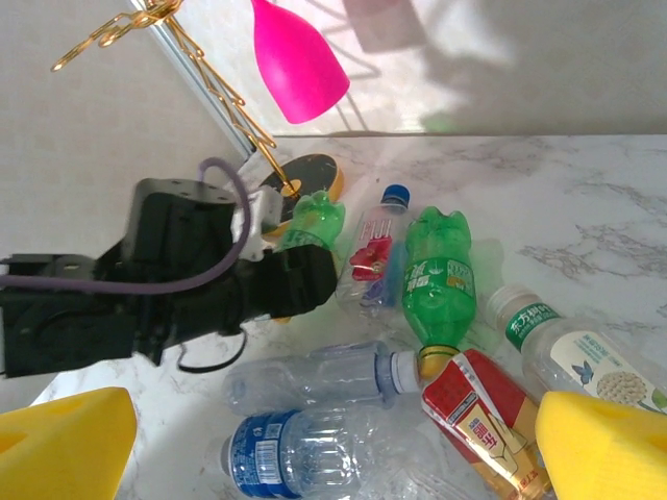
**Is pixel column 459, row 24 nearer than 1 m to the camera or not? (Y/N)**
Y

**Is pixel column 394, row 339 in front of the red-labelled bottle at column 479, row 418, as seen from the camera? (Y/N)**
N

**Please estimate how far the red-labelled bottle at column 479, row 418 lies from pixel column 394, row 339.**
~0.140 m

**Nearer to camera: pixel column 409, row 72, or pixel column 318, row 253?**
Pixel column 318, row 253

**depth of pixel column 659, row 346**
~0.285 m

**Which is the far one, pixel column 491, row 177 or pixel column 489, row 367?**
Pixel column 491, row 177

